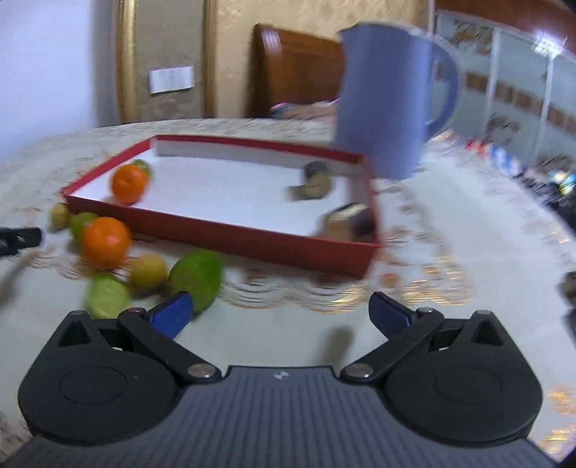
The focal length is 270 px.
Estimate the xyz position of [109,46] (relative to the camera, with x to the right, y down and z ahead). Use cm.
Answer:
(-63.8, -67.5, 66.4)

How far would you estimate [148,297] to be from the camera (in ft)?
0.552

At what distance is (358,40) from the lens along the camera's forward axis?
0.301 metres

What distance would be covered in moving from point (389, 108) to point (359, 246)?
249mm

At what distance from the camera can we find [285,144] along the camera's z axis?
0.344 meters

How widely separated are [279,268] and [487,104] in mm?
3526

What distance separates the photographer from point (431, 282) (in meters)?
0.195

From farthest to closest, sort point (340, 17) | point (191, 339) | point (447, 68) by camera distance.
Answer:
point (340, 17) → point (447, 68) → point (191, 339)

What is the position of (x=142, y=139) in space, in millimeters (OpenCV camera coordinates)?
(-282, -180, 470)

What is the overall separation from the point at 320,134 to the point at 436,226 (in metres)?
0.340

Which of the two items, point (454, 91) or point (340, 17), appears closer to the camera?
point (454, 91)

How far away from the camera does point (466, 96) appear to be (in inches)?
94.60

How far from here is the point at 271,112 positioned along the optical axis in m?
1.109

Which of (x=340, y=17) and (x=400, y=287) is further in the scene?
(x=340, y=17)

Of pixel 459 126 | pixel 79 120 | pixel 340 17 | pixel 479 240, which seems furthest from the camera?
pixel 459 126

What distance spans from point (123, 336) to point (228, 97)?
120.7 centimetres

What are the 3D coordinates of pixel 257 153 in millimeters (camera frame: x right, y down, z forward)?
(-33, -103, 356)

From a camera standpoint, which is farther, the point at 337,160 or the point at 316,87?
the point at 316,87

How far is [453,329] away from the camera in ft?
0.245

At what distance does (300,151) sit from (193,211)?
164 millimetres

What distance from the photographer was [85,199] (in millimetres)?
210

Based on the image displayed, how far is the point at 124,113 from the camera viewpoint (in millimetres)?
774

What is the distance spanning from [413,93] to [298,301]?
324 millimetres
